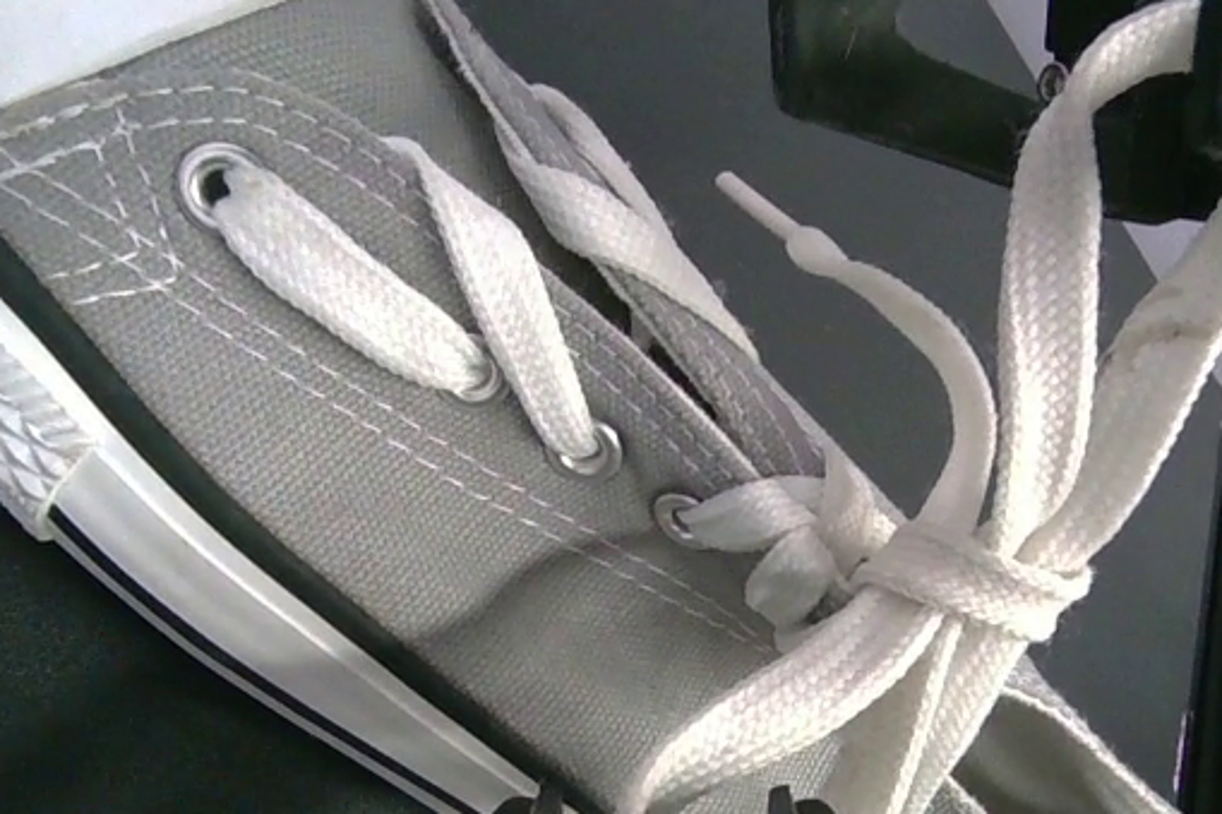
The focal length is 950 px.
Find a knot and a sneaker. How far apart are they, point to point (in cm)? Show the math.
Knot: at (930, 565), depth ≈ 9.7 cm
Sneaker: at (306, 322), depth ≈ 10.9 cm
Offset across the image ≈ 7.4 cm
Depth offset = 10.9 − 9.7 = 1.2 cm
Straight-line distance = √(offset across the image² + depth offset²) = √(7.4² + 1.2²) = 7.5 cm
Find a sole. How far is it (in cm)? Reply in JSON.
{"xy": [56, 457], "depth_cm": 9.8}
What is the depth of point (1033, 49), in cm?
53.2
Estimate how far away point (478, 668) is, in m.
0.114
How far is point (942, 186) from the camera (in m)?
0.369
